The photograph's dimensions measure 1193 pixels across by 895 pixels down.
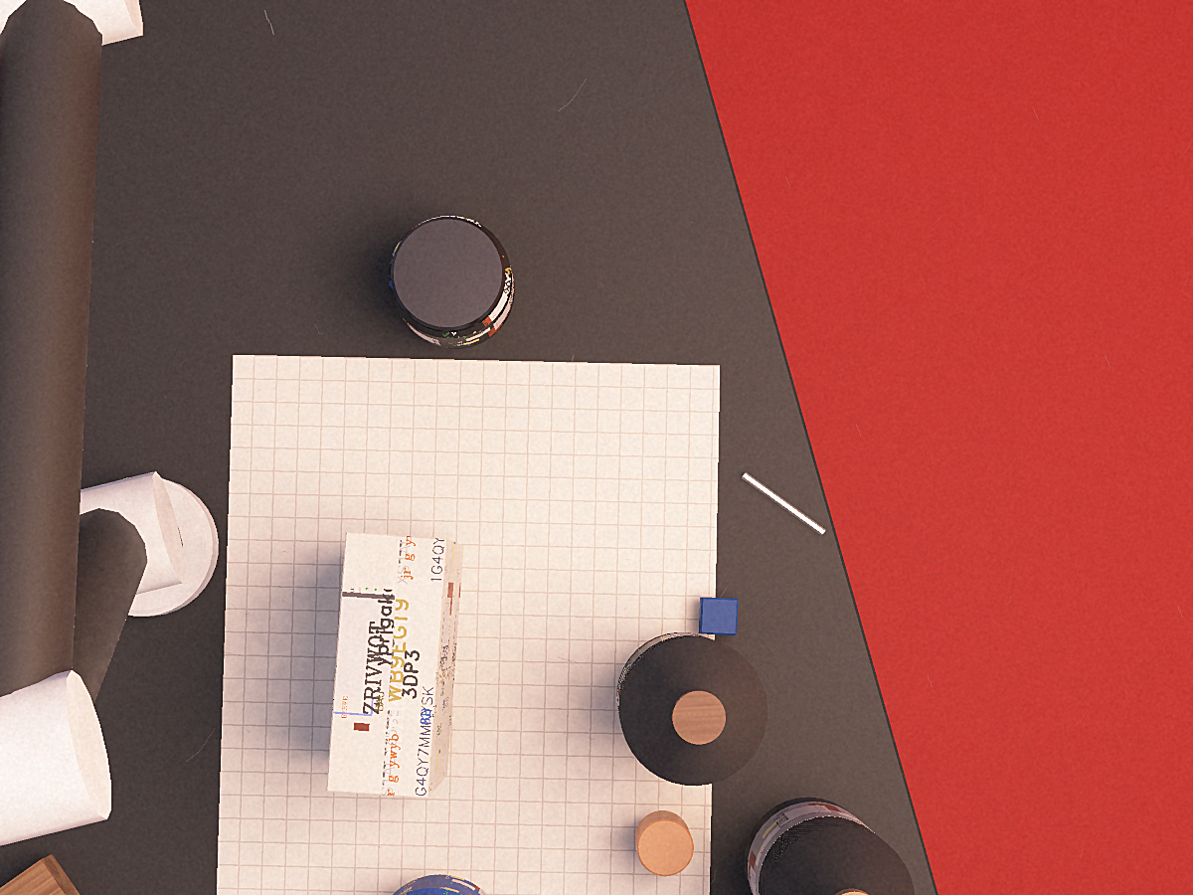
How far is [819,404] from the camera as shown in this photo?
271.9cm

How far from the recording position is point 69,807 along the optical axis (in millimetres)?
1189

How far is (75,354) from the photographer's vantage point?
4.216ft

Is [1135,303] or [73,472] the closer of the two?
[73,472]

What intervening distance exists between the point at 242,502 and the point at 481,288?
238 mm

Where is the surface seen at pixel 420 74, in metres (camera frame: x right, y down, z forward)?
(-0.123, -0.259, 1.784)

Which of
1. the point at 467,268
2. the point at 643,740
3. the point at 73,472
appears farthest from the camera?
the point at 467,268

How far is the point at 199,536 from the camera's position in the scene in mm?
1730

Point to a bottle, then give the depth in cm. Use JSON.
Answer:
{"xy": [691, 708], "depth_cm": 144.8}

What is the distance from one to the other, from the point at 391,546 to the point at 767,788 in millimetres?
356

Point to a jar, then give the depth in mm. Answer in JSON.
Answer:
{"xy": [451, 281], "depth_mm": 1675}

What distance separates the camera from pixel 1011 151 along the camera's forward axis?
2.735 m

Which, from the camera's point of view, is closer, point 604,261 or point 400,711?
point 400,711

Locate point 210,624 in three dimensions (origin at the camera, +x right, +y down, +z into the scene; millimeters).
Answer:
(-265, 121, 1761)

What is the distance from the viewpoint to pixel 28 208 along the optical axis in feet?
4.272

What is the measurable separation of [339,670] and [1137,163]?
1.456 m

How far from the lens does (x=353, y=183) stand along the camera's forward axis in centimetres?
177.9

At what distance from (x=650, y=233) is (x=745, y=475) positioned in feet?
0.592

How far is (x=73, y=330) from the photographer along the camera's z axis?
128.9 cm
